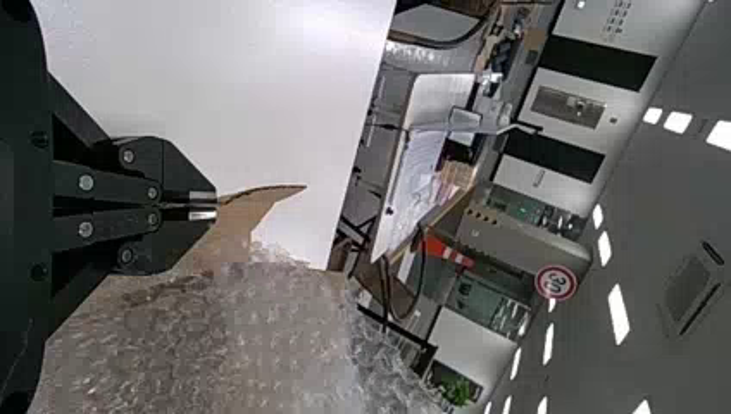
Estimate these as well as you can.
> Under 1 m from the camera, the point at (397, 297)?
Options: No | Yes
No
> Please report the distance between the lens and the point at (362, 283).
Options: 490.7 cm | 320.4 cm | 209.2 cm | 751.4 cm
209.2 cm
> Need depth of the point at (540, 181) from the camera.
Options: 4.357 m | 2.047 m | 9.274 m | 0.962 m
9.274 m
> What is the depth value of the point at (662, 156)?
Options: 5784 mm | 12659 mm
5784 mm
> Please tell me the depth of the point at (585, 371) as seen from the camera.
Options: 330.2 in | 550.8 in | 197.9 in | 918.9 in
197.9 in
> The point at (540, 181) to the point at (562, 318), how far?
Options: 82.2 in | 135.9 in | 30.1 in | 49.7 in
135.9 in
